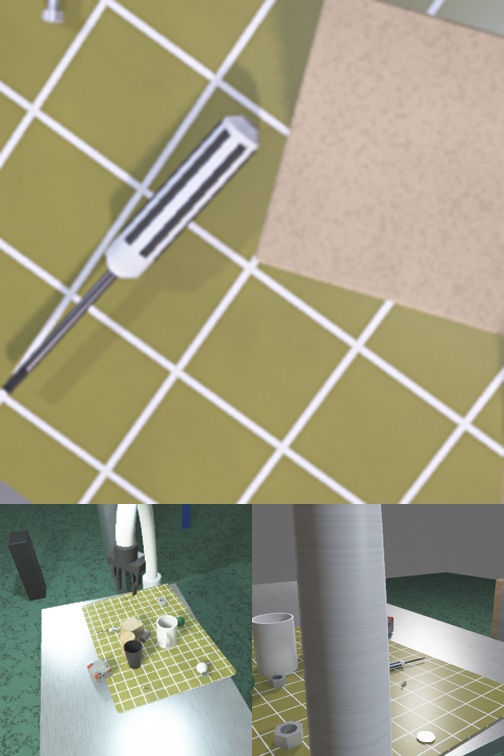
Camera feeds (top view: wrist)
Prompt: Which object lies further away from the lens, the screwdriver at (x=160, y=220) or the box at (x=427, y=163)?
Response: the screwdriver

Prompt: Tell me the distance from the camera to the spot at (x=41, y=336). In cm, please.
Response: 35.9 cm

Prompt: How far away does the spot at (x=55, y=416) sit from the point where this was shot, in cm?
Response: 36.2 cm

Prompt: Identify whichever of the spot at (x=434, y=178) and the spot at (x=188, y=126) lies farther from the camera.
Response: the spot at (x=188, y=126)

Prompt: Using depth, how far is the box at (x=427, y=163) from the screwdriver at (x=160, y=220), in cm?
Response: 9.3 cm

